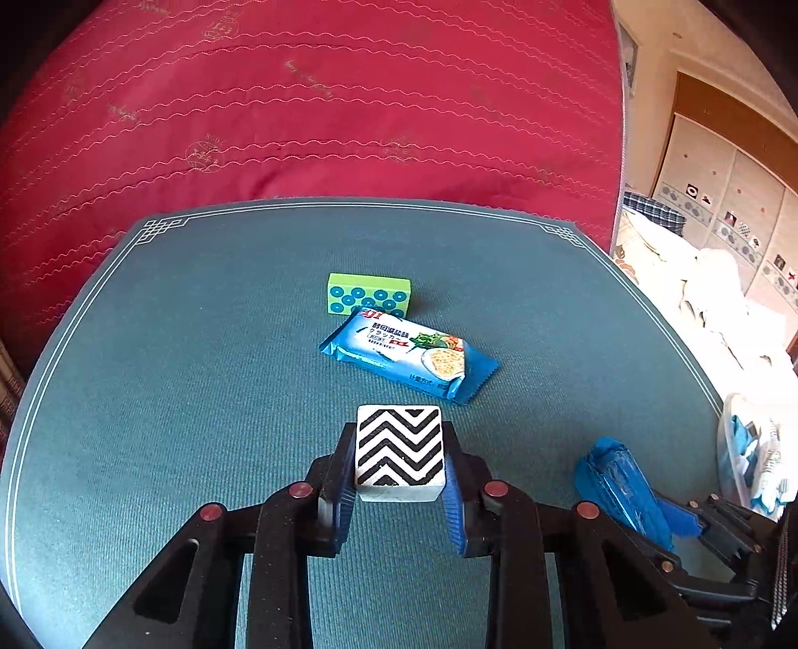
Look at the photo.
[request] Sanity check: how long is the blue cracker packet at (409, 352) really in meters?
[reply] ~0.101 meters
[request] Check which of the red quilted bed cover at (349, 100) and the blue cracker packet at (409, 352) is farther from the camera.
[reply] the red quilted bed cover
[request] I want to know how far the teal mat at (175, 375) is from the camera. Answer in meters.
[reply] ~0.173 meters
